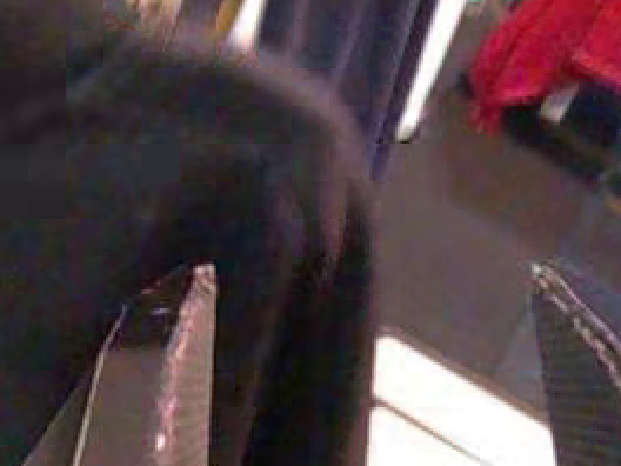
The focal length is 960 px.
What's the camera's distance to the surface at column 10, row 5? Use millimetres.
88 mm
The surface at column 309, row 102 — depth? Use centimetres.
10.8 cm
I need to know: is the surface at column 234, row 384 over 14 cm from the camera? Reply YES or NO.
NO
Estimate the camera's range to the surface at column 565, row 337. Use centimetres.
10.2 cm
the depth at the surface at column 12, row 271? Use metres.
0.108 m
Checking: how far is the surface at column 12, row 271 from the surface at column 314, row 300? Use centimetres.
3.4 cm
